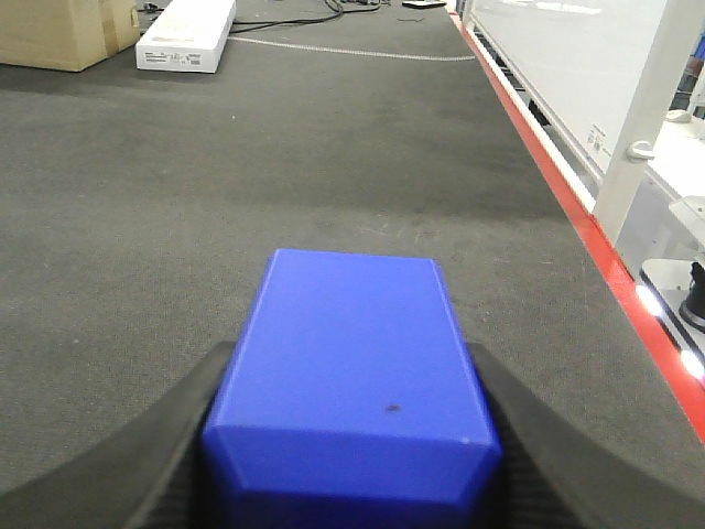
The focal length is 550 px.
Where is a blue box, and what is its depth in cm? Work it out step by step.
Position in the image: (348, 419)
Opposite edges: (219, 389), (480, 389)
Size in pixels = 480 - 219 = 261 px
Physical size ≈ 4.4 cm
Depth = focal length × physical size / size in pixels = 550 × 4.4 / 261 = 9.3 cm
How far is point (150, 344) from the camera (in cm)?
42.9
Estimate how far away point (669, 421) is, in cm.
40.2
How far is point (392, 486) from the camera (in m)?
0.083
